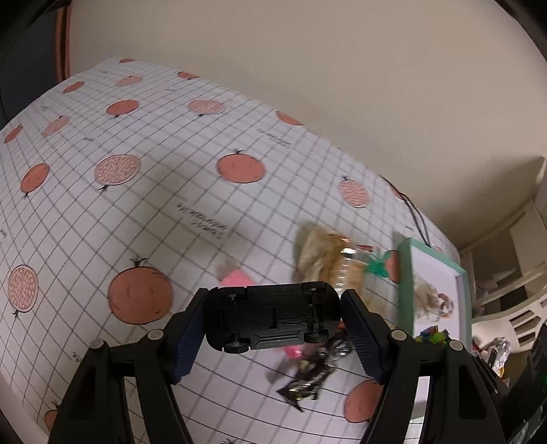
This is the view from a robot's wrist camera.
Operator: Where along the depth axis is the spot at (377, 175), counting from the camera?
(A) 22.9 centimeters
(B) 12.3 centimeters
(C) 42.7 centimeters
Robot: C
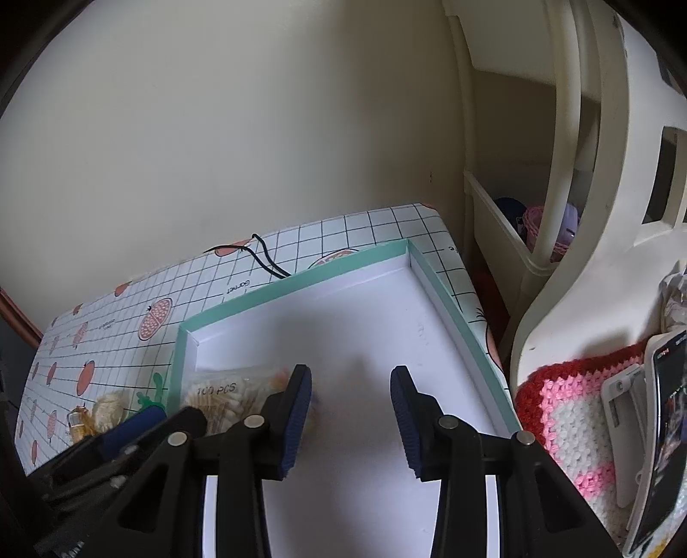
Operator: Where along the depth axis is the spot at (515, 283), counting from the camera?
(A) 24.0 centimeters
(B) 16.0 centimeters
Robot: A
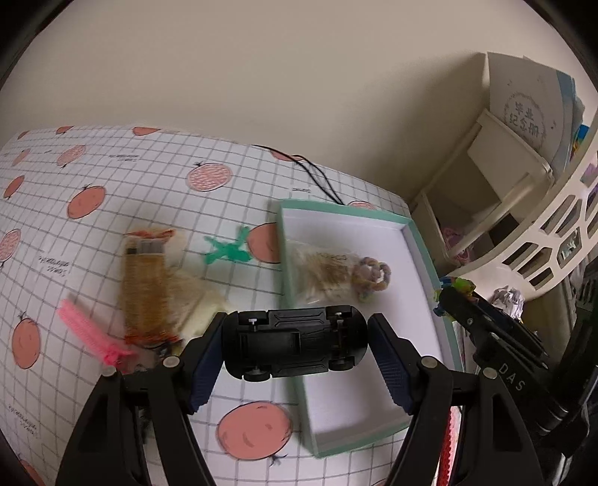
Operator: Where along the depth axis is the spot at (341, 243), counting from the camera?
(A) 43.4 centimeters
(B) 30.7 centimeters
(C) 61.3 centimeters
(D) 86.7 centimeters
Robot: B
